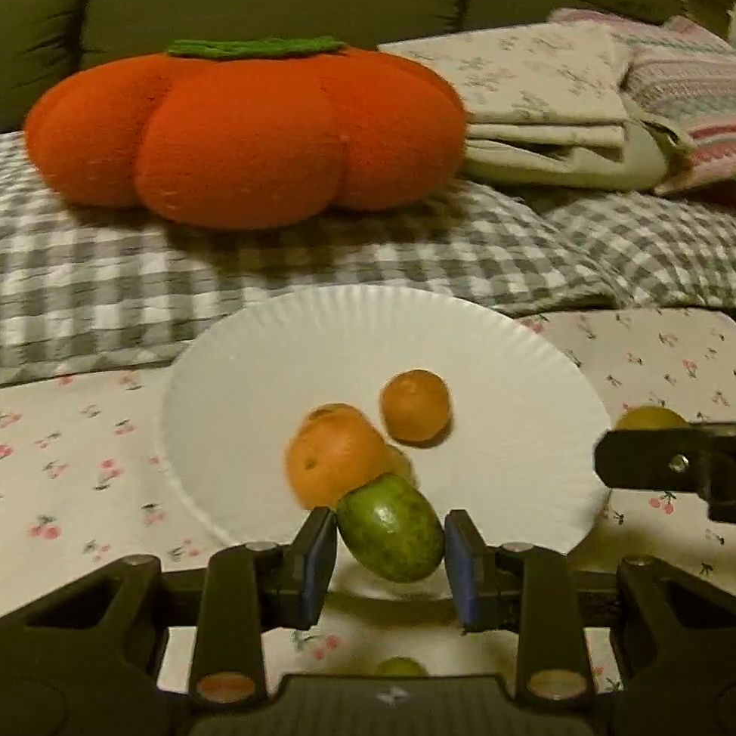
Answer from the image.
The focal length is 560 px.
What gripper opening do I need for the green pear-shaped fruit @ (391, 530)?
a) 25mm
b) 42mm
a
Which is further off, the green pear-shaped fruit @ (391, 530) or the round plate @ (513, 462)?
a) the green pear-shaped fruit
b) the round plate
b
